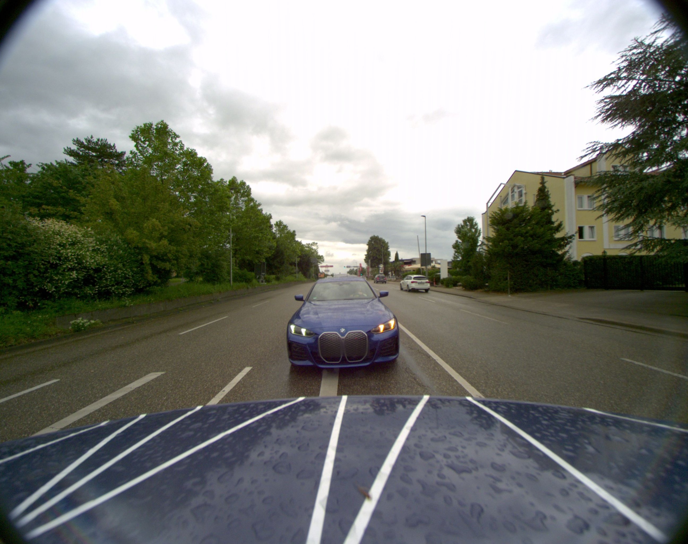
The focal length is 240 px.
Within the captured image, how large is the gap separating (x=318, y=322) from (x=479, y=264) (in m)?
17.3

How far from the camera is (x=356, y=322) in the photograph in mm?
3753

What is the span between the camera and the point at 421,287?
753 inches

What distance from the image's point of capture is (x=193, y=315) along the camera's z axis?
11371 mm

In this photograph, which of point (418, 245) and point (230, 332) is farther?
point (418, 245)

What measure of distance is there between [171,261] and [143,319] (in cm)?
300

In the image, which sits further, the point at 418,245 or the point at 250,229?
the point at 418,245

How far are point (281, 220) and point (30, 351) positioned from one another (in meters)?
39.0

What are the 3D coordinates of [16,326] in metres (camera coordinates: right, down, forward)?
(-8.93, 1.39, 6.55)

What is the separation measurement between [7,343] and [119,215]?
279 inches

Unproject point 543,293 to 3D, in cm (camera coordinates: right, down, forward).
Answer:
(1241, 118, 1516)

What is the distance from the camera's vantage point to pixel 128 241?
10184 mm

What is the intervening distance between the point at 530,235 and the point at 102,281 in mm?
21717

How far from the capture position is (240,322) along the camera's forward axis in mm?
9187

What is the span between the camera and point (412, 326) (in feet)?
24.4

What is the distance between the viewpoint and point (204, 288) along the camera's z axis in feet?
53.0

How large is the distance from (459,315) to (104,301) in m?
14.3

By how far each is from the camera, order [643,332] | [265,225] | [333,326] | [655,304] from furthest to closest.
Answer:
1. [265,225]
2. [655,304]
3. [643,332]
4. [333,326]

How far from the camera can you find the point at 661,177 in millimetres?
8127

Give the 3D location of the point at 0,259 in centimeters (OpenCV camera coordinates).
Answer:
(-914, -40, 640)

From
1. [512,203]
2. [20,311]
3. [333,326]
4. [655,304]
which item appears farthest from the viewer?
[512,203]

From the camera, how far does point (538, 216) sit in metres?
17.1

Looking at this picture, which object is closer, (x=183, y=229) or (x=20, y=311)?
(x=20, y=311)
